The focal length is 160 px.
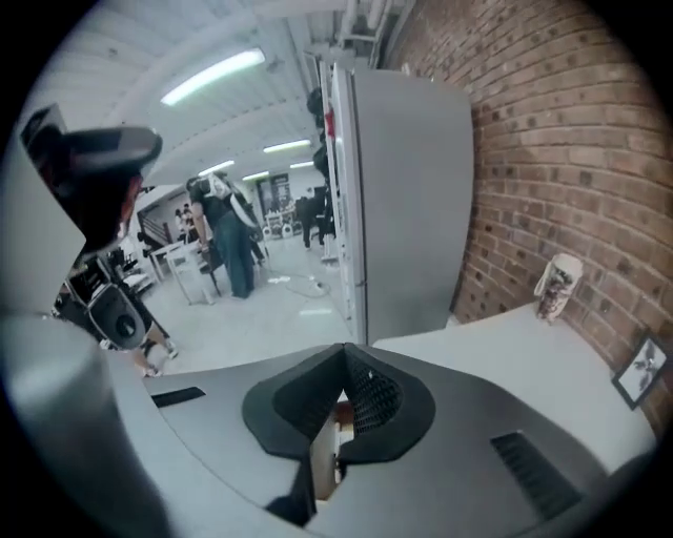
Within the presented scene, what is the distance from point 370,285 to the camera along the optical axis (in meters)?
0.671

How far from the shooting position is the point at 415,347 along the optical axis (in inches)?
11.88

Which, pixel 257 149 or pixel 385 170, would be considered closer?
pixel 385 170

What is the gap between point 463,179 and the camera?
19.64 inches

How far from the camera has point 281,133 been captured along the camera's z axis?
2848 millimetres

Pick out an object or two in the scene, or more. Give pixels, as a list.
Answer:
- cup (554, 286)

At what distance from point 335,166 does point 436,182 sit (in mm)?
644

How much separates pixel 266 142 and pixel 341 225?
12.072 feet

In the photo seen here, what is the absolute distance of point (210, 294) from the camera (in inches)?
74.84

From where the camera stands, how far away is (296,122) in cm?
273.4

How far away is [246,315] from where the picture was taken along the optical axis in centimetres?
157.5

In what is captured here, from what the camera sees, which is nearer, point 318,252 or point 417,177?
point 417,177

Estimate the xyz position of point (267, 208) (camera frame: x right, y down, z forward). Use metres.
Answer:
(-1.938, -1.495, 3.643)

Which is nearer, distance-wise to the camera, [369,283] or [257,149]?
[369,283]

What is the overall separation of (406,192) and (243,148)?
4.384 meters

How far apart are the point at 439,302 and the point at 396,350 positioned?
58.7cm

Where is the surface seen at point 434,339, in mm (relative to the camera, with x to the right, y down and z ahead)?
(199, 160, 309)

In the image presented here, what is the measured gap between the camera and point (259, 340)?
1268 mm
